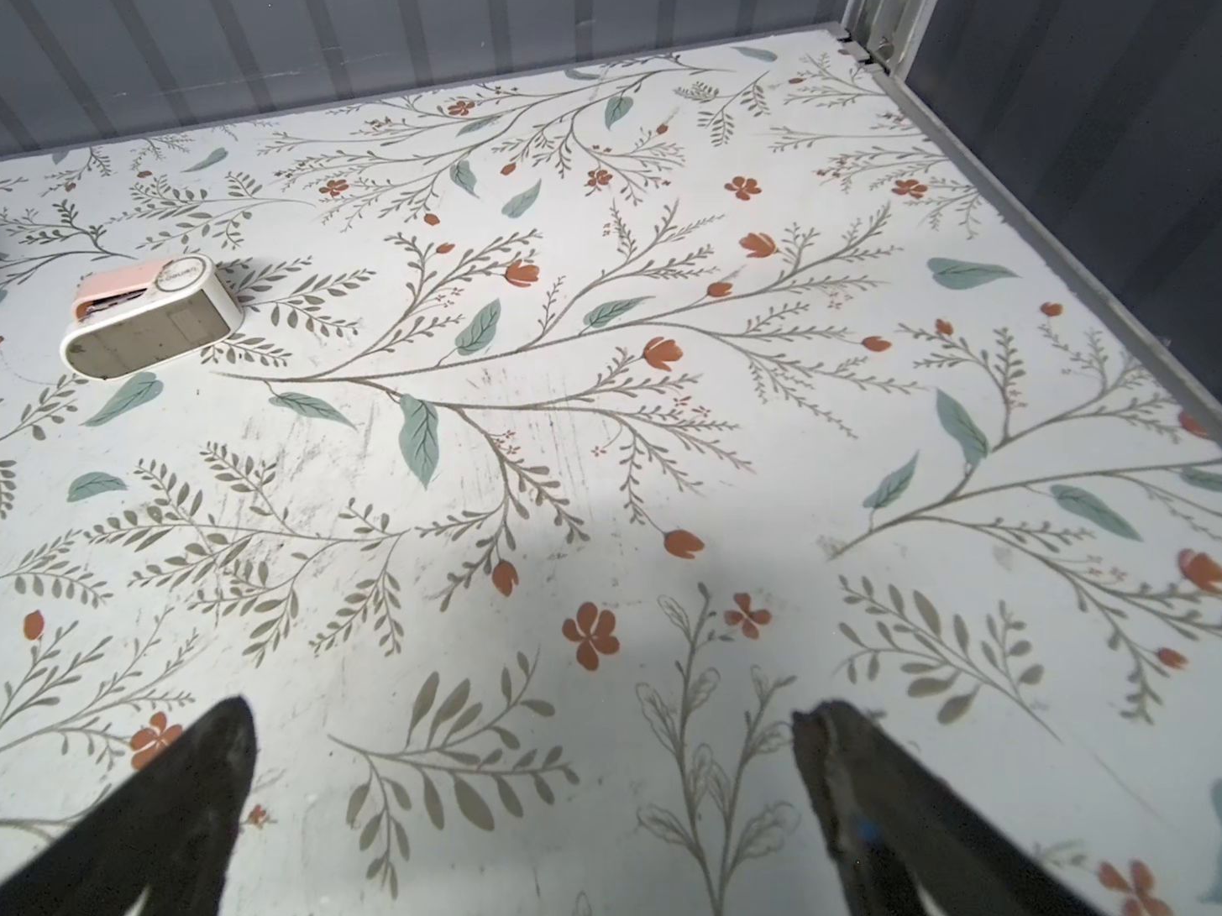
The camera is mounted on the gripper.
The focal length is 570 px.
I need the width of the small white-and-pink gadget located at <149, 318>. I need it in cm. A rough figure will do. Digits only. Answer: 4
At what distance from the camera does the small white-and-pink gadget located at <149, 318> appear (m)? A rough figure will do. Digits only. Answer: 0.23
